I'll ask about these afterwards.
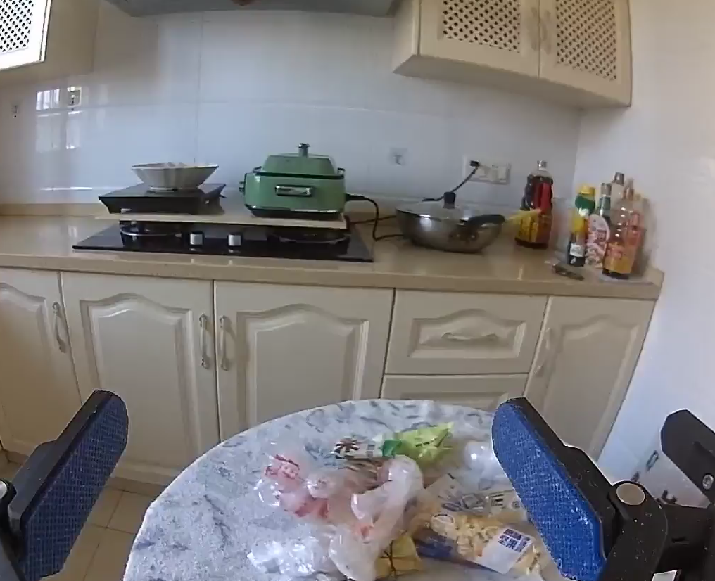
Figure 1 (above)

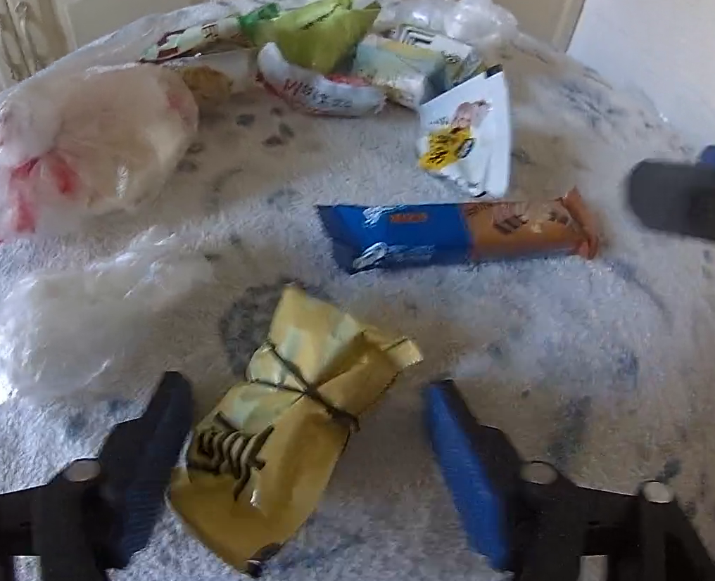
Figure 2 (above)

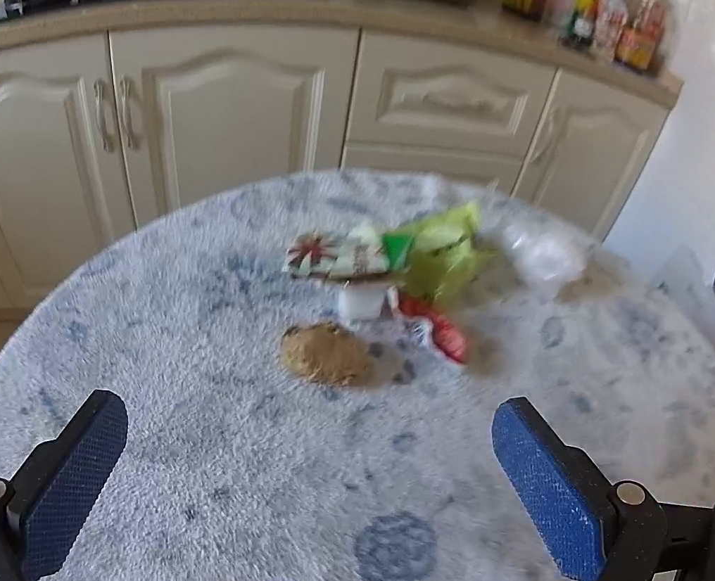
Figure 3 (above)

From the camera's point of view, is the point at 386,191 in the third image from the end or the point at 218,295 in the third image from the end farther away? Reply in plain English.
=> The point at 386,191 in the third image from the end sits farther back.
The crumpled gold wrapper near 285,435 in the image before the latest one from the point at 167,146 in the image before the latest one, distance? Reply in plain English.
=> Around 115 mm.
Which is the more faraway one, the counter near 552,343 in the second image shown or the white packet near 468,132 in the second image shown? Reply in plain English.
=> It's the white packet.
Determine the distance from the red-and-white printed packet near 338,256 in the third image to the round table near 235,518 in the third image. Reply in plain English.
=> It comes to 173 mm.
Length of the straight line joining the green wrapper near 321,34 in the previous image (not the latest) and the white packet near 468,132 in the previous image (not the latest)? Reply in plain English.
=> Just about 108 mm.
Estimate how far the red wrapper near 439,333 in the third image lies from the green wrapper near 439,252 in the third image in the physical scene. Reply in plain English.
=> Estimated: 66 mm.
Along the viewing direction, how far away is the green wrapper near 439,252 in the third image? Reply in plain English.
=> The camera is 319 mm from the green wrapper near 439,252 in the third image.
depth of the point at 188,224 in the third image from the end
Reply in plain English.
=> About 1061 mm.
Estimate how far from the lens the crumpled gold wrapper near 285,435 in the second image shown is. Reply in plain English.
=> Around 95 mm.
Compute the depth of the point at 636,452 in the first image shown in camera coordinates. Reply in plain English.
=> Around 1104 mm.
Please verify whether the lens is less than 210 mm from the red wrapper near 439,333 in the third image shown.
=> no
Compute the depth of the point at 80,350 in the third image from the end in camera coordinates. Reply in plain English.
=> I'd say 950 mm.
